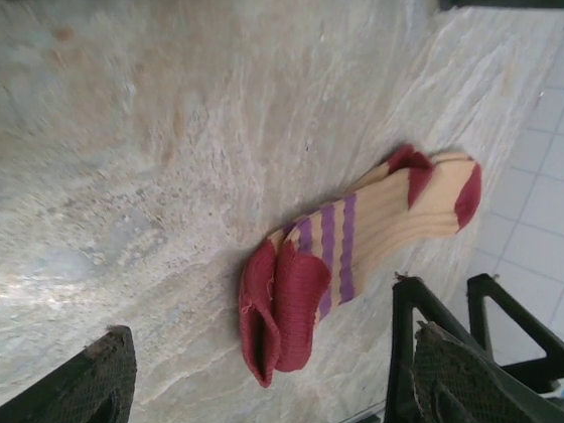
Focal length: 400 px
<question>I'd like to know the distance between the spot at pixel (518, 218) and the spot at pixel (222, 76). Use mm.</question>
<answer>596 mm</answer>
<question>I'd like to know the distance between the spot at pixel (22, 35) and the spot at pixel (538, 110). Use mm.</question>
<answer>706 mm</answer>
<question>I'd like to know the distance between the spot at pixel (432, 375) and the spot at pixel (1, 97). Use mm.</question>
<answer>134 mm</answer>
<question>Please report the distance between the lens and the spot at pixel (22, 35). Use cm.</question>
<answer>Depth: 10.8 cm.</answer>
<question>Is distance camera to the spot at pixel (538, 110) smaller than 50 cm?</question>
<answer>no</answer>
